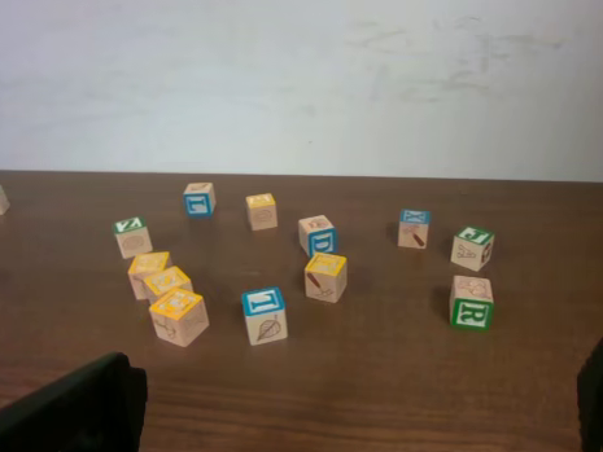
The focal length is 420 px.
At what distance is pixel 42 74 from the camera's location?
0.62 m

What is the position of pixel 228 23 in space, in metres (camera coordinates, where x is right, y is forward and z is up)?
(-0.092, 0.548, 0.260)

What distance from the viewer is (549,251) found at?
0.43 meters

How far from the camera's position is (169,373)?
0.32 meters

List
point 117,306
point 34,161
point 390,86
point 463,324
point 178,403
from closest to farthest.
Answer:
point 178,403 < point 463,324 < point 117,306 < point 390,86 < point 34,161

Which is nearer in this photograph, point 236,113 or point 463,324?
point 463,324

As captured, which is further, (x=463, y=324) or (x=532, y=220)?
(x=532, y=220)

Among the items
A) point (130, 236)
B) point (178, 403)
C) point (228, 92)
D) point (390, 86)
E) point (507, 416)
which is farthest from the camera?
point (228, 92)

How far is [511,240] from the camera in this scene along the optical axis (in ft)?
1.49

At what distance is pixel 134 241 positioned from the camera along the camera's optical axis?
46.0 cm

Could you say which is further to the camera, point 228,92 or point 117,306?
point 228,92

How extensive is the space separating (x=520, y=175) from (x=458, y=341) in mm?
369

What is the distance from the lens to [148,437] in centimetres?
27.8

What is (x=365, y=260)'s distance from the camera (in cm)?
43.5

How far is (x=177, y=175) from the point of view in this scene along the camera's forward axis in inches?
26.11

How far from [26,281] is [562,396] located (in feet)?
1.58

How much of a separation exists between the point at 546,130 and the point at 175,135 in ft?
1.74

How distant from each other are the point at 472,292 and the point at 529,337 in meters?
0.06

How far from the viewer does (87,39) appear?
585 millimetres

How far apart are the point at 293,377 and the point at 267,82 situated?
1.344 feet

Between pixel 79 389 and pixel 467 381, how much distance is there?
0.28 meters

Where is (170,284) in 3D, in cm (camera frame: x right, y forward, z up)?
(-11.0, 36.8, -4.9)

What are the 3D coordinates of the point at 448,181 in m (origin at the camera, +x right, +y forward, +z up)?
(0.214, 0.597, 0.064)
